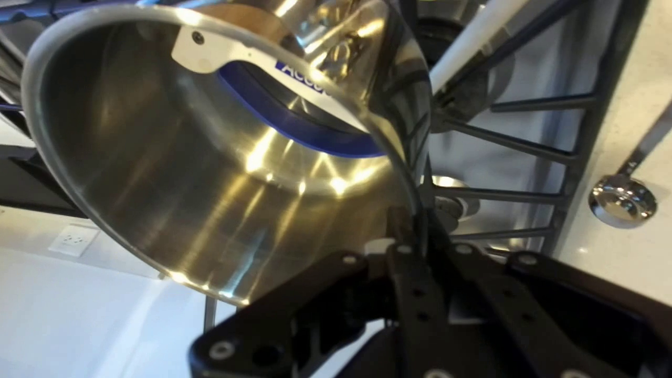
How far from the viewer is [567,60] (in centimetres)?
31.2

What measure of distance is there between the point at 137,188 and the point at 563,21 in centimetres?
31.7

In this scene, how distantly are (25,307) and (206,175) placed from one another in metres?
1.000

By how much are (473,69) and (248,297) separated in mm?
244

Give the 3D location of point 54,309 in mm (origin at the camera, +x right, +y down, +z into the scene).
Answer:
(-667, 280, 908)

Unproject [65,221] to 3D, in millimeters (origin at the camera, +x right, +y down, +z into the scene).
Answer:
(-711, 80, 1007)

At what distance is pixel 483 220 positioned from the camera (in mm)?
573

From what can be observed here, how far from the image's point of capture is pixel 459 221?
57.7 cm

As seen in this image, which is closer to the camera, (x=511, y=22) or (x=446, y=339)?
(x=446, y=339)

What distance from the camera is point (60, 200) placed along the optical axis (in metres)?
0.845

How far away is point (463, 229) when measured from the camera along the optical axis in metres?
0.602

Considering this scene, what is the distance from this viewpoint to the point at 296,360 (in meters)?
0.095

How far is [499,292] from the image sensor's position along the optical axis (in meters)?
0.097

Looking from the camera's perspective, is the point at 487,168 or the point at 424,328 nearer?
the point at 424,328

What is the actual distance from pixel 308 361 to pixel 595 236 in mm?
498

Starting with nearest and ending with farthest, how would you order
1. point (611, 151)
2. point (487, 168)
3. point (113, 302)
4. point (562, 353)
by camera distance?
point (562, 353) < point (611, 151) < point (487, 168) < point (113, 302)

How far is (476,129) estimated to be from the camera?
1.179 feet

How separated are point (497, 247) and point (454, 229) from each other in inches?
3.58

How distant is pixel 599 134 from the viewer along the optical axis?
36.0 cm

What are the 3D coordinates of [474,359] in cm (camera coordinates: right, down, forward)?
(2.9, 3.6, 8.3)

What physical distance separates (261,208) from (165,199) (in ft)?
0.189

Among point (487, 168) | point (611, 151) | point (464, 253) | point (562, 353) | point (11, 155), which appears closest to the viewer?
point (562, 353)

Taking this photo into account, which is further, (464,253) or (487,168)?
(487,168)
